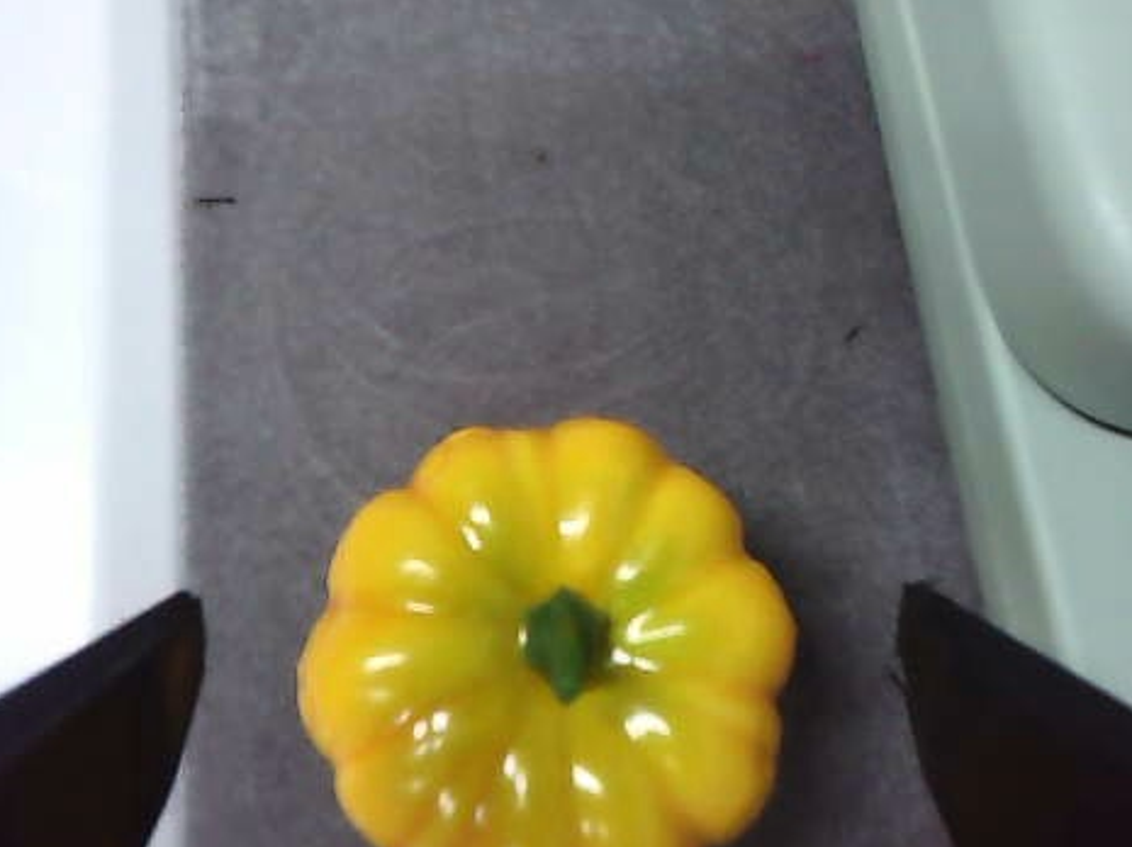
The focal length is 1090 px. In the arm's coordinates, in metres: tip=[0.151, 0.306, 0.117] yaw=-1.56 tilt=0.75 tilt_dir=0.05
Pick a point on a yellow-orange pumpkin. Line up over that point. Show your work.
Yellow-orange pumpkin: at (548, 670)
Spot straight below the gripper: (563, 665)
Gap right in the image ≈ -0.002 m
Gap up in the image ≈ -0.001 m
Image right, in the arm's axes = (cos(yaw), sin(yaw)) = (cos(-1.56), sin(-1.56)) = (0.011, -1.000)
Image up, in the arm's axes = (-sin(yaw), cos(yaw)) = (1.000, 0.011)
Move = gap right * image right + gap up * image up = -0.002 * (0.011, -1.000) + (-0.001) * (1.000, 0.011) = (-0.001, 0.002) m
Target = tip + move = (0.151, 0.306) + (-0.001, 0.002) = (0.150, 0.308) m
Distance to move = sqrt((-0.001)^2 + 0.002^2) = 0.002 m
Lined up to begin with (within 0.02 m)? 0.002 < 0.02, so yes
